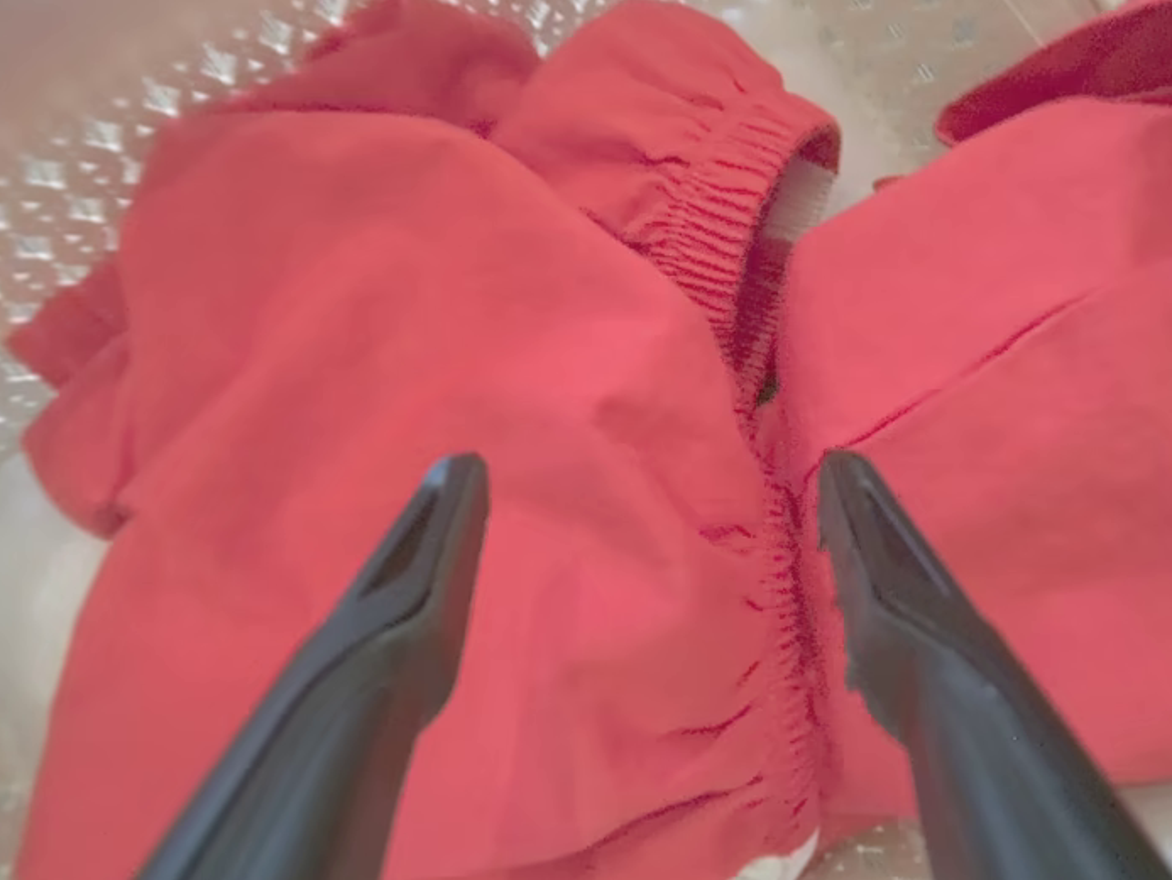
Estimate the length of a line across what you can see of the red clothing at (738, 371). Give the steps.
Real size ≈ 16.7 cm
Edges: (708, 19), (780, 852)
Apparent size = √((780 - 708)² + (852 - 19)²) = 836 px
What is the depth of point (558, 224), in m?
0.148
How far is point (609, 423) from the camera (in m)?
0.141
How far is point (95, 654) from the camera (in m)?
0.132
